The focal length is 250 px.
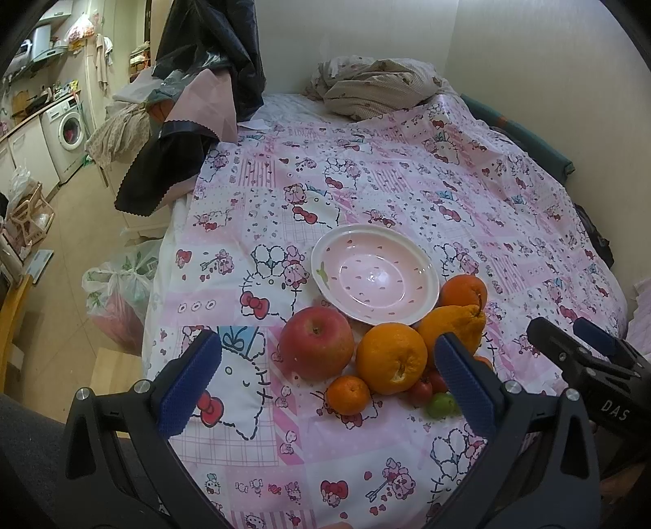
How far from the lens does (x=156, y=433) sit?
1.75 inches

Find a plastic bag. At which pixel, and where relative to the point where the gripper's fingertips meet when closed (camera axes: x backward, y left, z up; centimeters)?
(118, 285), offset (-41.7, 61.3, -3.8)

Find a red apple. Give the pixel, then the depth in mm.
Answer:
[316,343], 235 mm

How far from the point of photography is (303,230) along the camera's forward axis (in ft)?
1.41

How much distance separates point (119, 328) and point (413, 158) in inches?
40.53

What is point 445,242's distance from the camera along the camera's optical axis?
18.34 inches

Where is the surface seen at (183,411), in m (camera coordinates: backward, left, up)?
(-0.067, 0.052, -0.054)

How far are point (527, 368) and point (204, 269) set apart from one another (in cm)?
52.6

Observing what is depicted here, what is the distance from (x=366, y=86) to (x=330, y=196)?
2.119ft

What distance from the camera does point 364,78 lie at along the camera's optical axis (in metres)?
0.84

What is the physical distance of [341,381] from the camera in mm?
235

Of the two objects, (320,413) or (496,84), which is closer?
(320,413)

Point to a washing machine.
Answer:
(67, 130)

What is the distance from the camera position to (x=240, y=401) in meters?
0.23

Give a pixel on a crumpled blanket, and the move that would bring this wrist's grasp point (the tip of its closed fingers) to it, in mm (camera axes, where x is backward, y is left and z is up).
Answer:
(374, 88), offset (-673, -188, 712)

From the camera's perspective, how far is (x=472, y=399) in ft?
0.23

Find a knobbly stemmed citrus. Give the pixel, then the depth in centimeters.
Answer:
(452, 324), 25.4 centimeters

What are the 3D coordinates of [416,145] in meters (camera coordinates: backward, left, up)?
(-0.804, -0.325, 0.420)

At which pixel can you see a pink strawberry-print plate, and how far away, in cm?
(326, 261), 38.0 cm

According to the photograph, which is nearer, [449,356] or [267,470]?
[449,356]

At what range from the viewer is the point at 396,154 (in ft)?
2.27

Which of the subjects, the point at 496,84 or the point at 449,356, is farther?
the point at 496,84

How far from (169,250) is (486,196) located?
31.75 inches
